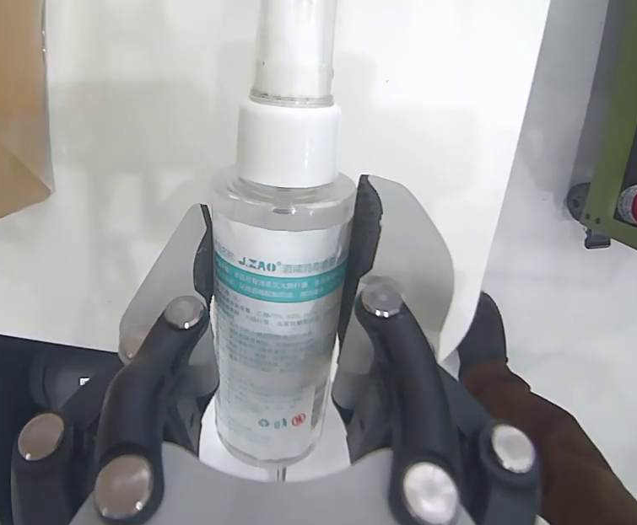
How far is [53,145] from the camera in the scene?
189 mm

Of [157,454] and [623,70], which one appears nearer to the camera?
[157,454]

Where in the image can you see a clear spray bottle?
[276, 258]

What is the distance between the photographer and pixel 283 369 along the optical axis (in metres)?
0.116

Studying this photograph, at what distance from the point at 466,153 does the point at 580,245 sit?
0.811 metres

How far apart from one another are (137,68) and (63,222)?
91mm

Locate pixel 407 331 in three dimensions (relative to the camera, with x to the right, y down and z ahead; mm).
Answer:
(17, 14, 85)

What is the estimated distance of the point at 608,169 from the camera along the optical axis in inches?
25.86

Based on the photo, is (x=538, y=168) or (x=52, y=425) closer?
(x=52, y=425)

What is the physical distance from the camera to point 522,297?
89.3 cm

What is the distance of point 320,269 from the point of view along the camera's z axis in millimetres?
106

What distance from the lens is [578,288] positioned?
88.6 centimetres

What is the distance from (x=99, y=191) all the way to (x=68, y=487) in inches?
6.78

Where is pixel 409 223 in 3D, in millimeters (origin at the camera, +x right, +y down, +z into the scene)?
(23, -10, 108)

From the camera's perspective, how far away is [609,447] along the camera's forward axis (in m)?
1.053

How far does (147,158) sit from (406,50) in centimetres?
13.7

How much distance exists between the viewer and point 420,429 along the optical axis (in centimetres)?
7.1
